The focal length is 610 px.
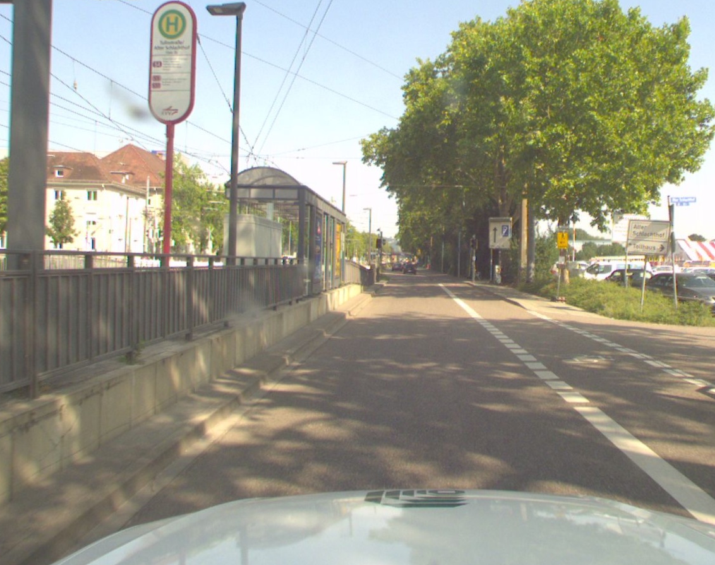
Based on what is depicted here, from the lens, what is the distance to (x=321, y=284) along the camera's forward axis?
16.7m

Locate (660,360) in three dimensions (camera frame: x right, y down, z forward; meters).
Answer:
(4.47, 1.13, 8.72)

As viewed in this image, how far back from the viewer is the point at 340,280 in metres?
20.8

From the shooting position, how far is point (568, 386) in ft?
22.8

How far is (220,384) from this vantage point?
691 centimetres

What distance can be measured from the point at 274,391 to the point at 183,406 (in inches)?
52.7

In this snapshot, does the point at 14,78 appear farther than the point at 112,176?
No

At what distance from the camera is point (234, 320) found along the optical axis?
28.7ft

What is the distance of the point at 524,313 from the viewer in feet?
55.7

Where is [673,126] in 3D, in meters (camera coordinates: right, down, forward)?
(12.10, -5.86, 22.25)

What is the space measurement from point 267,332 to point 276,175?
237 inches

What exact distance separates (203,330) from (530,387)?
152 inches

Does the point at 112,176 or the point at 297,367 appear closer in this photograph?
the point at 297,367

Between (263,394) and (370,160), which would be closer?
(263,394)

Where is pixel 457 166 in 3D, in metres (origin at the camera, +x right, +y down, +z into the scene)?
(7.38, -8.38, 43.95)

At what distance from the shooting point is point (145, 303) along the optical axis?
587 cm

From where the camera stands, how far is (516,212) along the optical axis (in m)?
40.0

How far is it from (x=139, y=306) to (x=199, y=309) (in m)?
1.53

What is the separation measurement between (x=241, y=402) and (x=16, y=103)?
11.6 feet

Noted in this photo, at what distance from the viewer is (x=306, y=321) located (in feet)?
44.4

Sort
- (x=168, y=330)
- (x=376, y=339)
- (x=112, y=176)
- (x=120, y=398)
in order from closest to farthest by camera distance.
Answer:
(x=120, y=398) < (x=168, y=330) < (x=376, y=339) < (x=112, y=176)

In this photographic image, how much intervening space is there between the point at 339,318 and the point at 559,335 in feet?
19.2

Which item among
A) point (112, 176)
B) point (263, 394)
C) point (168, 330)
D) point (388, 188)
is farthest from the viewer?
point (112, 176)
